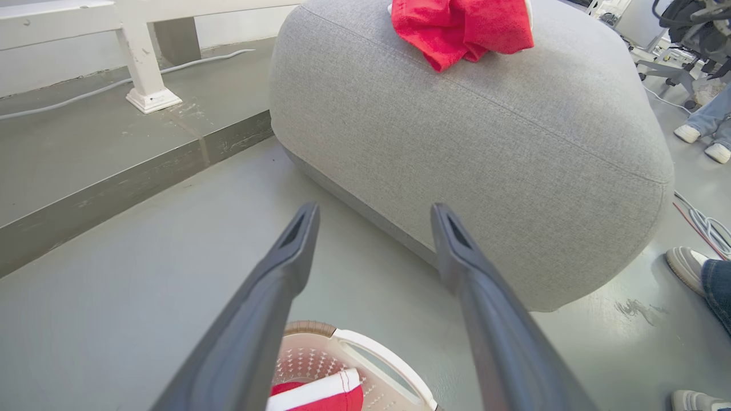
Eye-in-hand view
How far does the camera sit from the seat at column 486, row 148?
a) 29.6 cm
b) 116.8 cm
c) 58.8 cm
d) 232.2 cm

a

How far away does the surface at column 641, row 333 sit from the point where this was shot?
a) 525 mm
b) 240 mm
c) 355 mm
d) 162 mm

a

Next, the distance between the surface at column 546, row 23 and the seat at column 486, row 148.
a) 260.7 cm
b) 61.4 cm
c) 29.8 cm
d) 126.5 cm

c

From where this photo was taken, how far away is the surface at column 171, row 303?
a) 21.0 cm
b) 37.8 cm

b

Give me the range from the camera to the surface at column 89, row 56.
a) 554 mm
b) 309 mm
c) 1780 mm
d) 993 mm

a

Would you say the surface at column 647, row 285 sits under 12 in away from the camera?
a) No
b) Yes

a

